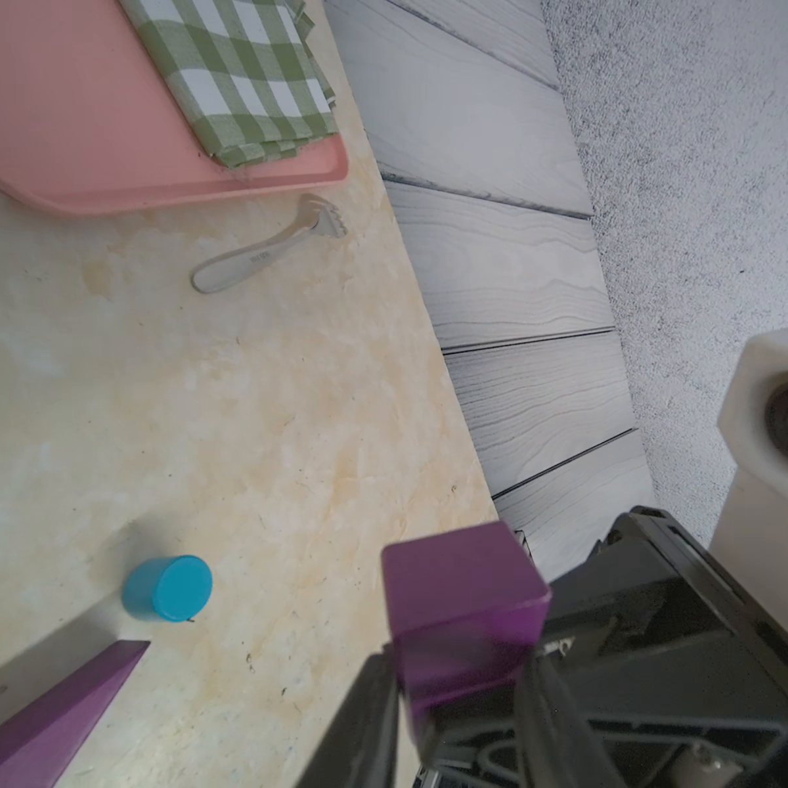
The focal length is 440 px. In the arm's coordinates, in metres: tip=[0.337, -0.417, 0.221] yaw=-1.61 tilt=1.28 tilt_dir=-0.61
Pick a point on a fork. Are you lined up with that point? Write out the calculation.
Fork: at (269, 251)
Spot straight below the gripper: (445, 667)
Error right in the image ≈ 0.059 m (measured in the arm's xy plane; from this camera angle, the point appears left of the landing spot)
Error up in the image ≈ 0.264 m
Image right, in the arm's axes = (cos(yaw), sin(yaw)) = (cos(-1.61), sin(-1.61)) = (-0.039, -0.999)
Image up, in the arm's axes = (-sin(yaw), cos(yaw)) = (0.999, -0.039)
Move = error right × image right + error up × image up = 0.059 × (-0.039, -0.999) + 0.264 × (0.999, -0.039) = (0.261, -0.069) m
Target = tip + move = (0.337, -0.417) + (0.261, -0.069) = (0.598, -0.486) m
Distance to move = √(0.261² + (-0.069)²) = 0.270 m
Lined up (within 0.02 m)? 0.270 ≥ 0.02, so no
